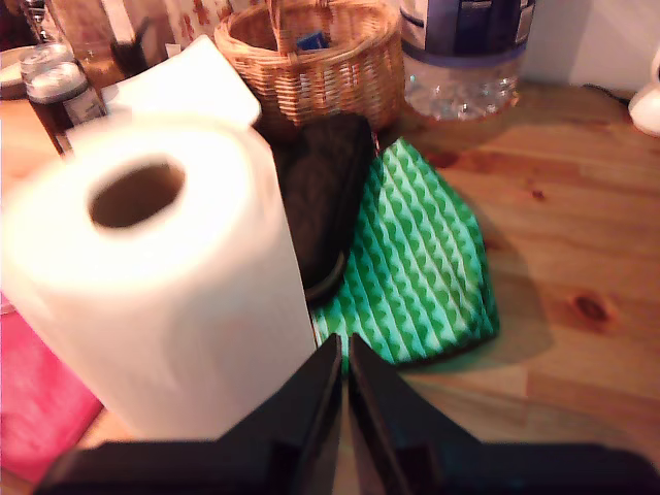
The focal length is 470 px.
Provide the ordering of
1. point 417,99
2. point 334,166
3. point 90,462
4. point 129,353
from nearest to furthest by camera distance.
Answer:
point 90,462, point 129,353, point 334,166, point 417,99

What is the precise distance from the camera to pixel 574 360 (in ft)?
1.173

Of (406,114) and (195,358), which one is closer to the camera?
(195,358)

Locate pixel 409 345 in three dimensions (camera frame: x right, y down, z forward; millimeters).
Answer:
(55, 72, 351)

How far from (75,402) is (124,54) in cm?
51.4

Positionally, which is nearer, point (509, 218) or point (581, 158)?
point (509, 218)

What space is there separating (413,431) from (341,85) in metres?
0.465

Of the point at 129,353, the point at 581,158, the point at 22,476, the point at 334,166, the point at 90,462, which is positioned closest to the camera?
the point at 90,462

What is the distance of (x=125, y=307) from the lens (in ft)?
0.509

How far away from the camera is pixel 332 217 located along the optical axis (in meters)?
0.392

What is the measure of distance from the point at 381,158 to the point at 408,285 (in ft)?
0.466

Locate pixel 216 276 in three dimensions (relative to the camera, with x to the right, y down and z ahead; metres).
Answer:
(-0.043, 0.009, 0.164)

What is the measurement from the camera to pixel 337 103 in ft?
1.673

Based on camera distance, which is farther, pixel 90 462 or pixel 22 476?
pixel 22 476

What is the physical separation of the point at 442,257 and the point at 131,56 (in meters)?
0.551

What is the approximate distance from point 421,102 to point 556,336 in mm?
342

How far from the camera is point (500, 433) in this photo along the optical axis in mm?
324

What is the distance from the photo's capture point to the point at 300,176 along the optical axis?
0.441m

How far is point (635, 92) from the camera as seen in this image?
0.607 meters

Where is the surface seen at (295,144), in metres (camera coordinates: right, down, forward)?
(-0.044, -0.111, 0.493)

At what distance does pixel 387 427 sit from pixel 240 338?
0.374ft

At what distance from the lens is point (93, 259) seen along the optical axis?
0.160 m

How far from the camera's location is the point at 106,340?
16.2 centimetres
